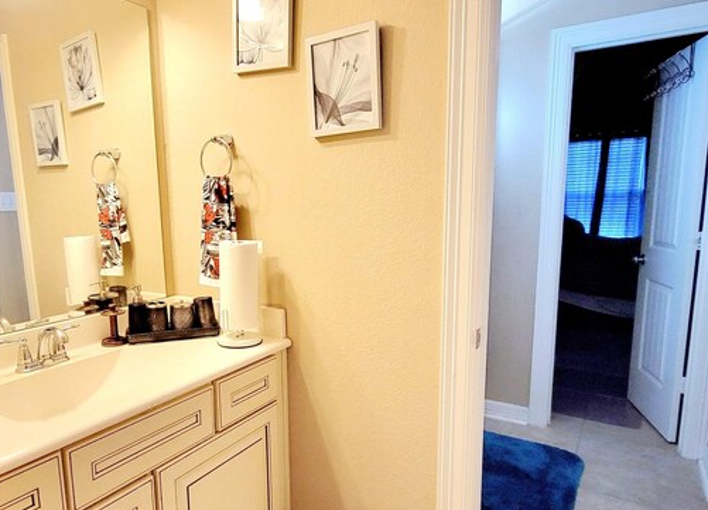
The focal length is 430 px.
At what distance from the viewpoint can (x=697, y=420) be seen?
2.02 meters

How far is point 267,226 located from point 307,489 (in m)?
0.95

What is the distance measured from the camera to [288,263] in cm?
151

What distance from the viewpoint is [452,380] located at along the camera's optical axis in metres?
1.24

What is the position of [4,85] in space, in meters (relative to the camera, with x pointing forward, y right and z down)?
(1.35, -1.00, -0.49)

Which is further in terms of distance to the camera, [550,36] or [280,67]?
[550,36]

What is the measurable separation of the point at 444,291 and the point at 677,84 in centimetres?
208

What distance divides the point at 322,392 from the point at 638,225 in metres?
4.22

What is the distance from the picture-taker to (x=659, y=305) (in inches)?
91.0

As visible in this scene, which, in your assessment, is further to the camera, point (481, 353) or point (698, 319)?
point (698, 319)

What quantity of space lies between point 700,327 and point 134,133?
260 centimetres

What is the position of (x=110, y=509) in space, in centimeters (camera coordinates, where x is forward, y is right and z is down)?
(106, -56, 59)

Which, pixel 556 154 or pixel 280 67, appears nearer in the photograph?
pixel 280 67

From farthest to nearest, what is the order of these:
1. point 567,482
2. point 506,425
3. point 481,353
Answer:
point 506,425, point 567,482, point 481,353

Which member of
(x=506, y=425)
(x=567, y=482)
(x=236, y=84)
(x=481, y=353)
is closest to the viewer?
(x=481, y=353)

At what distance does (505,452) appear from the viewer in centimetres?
219

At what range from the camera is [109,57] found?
159cm

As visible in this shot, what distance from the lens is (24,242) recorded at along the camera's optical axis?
1.41 m

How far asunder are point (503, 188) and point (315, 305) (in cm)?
150

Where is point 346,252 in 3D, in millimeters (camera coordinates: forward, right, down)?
(1387, -18, -9)

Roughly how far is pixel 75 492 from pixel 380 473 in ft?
2.71

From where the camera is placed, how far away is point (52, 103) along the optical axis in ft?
4.79

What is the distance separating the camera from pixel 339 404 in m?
1.47
